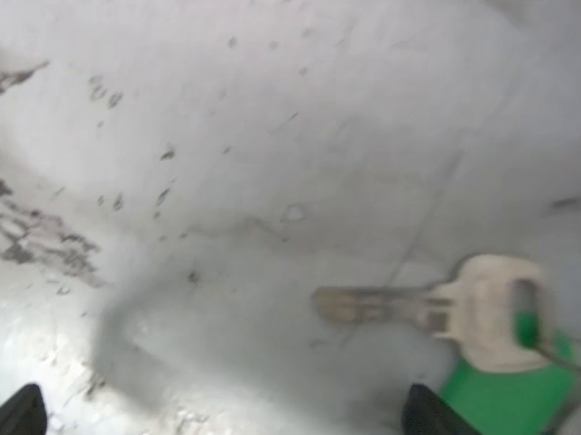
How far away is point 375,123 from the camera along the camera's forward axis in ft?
0.322

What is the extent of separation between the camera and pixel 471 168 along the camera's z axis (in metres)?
0.100

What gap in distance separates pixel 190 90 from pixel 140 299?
0.054 m

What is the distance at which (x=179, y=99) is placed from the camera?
9.5 centimetres

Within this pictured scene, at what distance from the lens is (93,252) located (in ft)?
0.329

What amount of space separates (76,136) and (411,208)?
8.8 cm

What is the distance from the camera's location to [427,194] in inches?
3.98

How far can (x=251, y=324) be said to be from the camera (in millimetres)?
104

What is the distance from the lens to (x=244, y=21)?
9.3cm

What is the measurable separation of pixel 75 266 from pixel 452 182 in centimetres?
10.0

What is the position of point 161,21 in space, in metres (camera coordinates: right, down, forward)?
(-0.033, -0.047, 0.093)

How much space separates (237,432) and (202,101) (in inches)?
3.31

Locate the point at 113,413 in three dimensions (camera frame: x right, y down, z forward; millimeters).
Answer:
(-51, 52, 107)

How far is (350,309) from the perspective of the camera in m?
0.105

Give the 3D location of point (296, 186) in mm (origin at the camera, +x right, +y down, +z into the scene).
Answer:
(1, -8, 100)

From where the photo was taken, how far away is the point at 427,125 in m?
0.099

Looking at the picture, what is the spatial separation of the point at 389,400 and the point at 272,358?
3.1 cm
